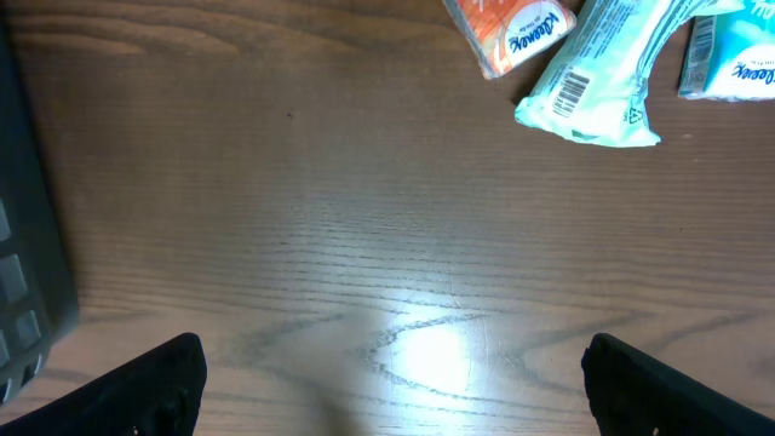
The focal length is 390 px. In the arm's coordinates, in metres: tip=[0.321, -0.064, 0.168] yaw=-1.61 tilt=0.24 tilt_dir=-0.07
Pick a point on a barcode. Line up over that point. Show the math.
Barcode: pixel (574, 82)
Spot straight below the gripper: (387, 212)
Gap right in the image ≈ 0.102 m
Gap up in the image ≈ 0.082 m
Image right, in the arm's axes = (cos(yaw), sin(yaw)) = (cos(-1.61), sin(-1.61)) = (-0.039, -0.999)
Image up, in the arm's axes = (-sin(yaw), cos(yaw)) = (0.999, -0.039)
Move = gap right · image right + gap up · image up = 0.102 · (-0.039, -0.999) + 0.082 · (0.999, -0.039) = (0.078, -0.105) m
Target = tip + move = (0.321, -0.064) + (0.078, -0.105) = (0.399, -0.169) m
Distance to move = √(0.078² + (-0.105)²) = 0.131 m
Lined up already (within 0.02 m)? 0.131 ≥ 0.02, so no
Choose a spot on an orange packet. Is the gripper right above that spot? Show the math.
Orange packet: pixel (510, 28)
Spot straight below the gripper: (387, 212)
Gap right in the image ≈ 0.064 m
Gap up in the image ≈ 0.109 m
Image right, in the arm's axes = (cos(yaw), sin(yaw)) = (cos(-1.61), sin(-1.61)) = (-0.039, -0.999)
Image up, in the arm's axes = (-sin(yaw), cos(yaw)) = (0.999, -0.039)
Move = gap right · image right + gap up · image up = 0.064 · (-0.039, -0.999) + 0.109 · (0.999, -0.039) = (0.106, -0.068) m
Target = tip + move = (0.321, -0.064) + (0.106, -0.068) = (0.427, -0.132) m
Distance to move = √(0.106² + (-0.068)²) = 0.126 m
Lined up (within 0.02 m)? 0.126 ≥ 0.02, so no
